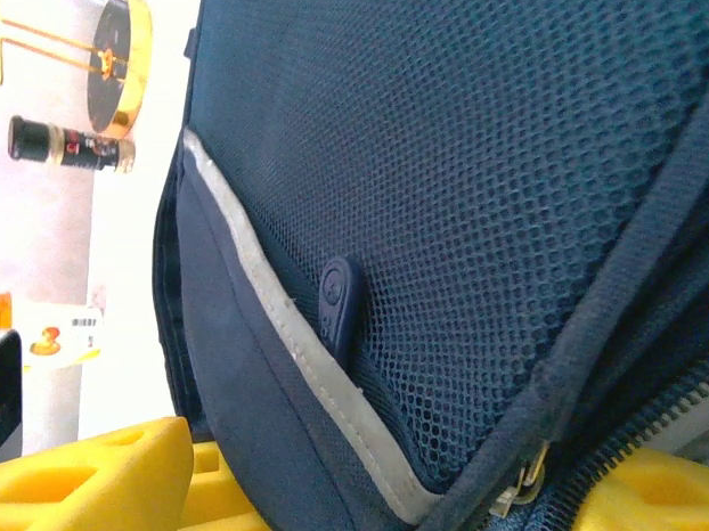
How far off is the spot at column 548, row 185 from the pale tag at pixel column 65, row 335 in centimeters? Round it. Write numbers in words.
fifty-seven centimetres
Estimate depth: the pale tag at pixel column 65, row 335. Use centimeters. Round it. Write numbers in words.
fifty centimetres
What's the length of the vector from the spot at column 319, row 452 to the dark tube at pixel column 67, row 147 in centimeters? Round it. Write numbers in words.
forty-seven centimetres
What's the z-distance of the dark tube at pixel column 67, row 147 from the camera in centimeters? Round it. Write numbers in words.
forty-four centimetres
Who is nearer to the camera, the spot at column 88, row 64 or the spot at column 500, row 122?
the spot at column 500, row 122
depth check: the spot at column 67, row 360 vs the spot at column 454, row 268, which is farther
the spot at column 67, row 360
